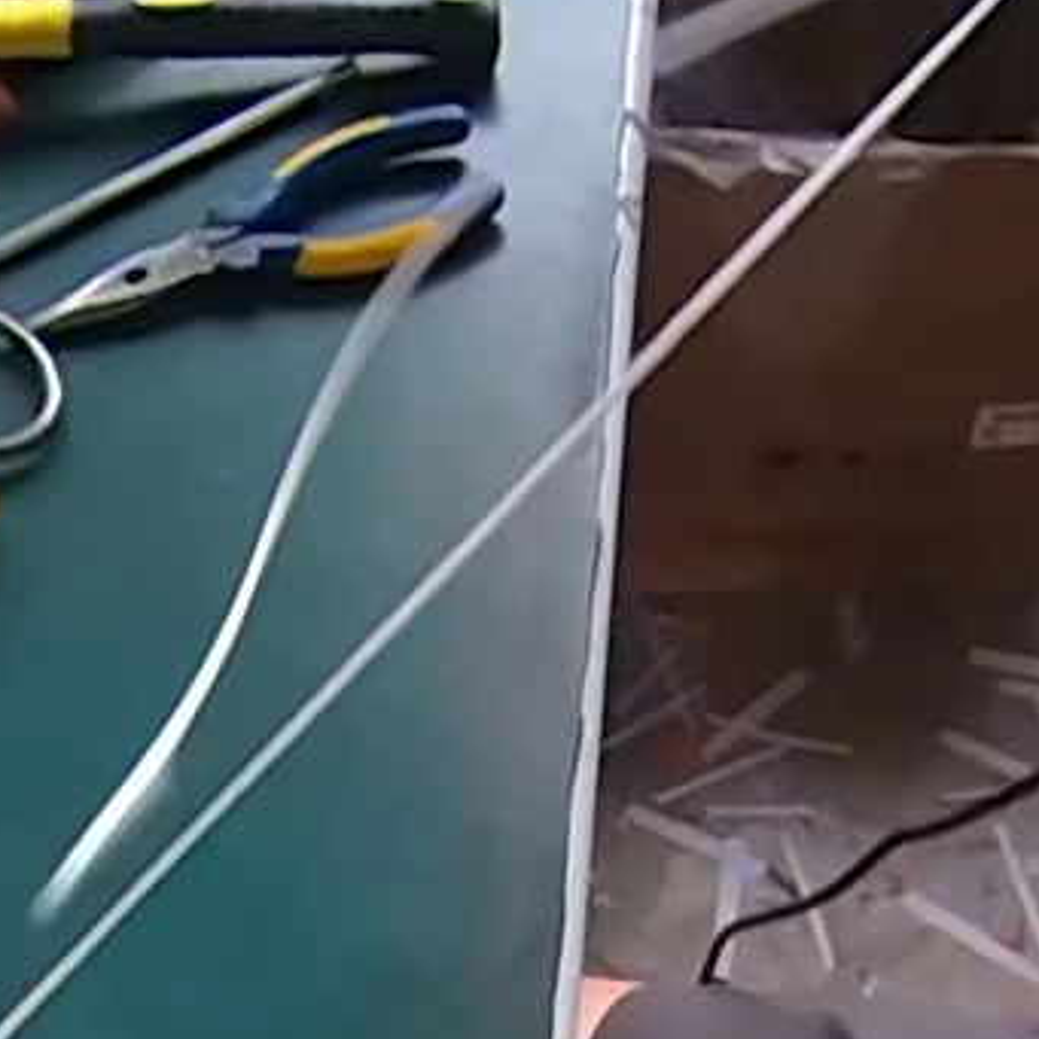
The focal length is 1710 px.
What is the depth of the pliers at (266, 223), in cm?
52.8
